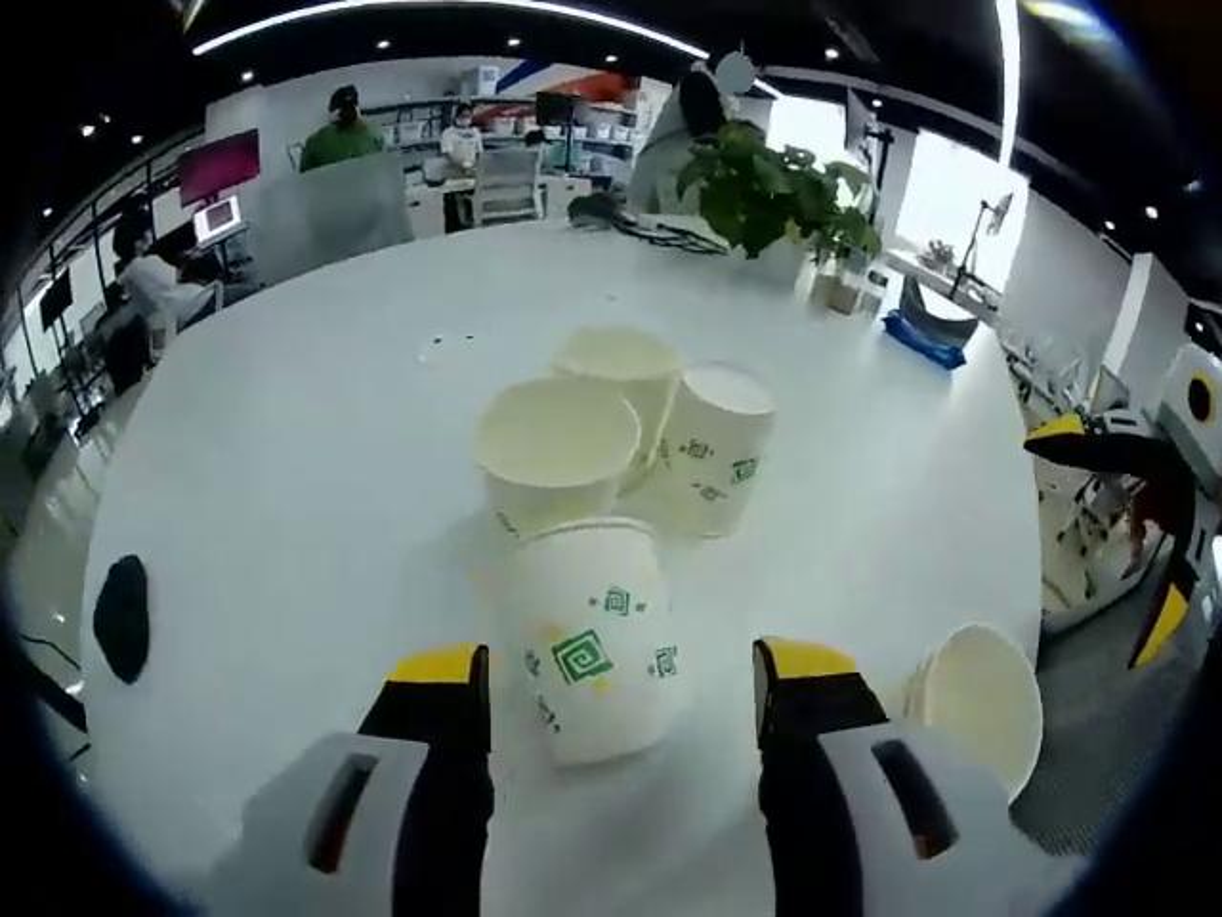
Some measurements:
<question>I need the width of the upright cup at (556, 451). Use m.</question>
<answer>0.065</answer>
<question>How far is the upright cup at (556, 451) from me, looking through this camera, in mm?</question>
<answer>152</answer>
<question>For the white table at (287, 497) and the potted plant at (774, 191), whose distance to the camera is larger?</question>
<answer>potted plant</answer>
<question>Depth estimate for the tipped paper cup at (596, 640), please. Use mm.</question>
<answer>119</answer>
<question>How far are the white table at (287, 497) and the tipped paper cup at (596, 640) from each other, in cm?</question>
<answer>24.4</answer>
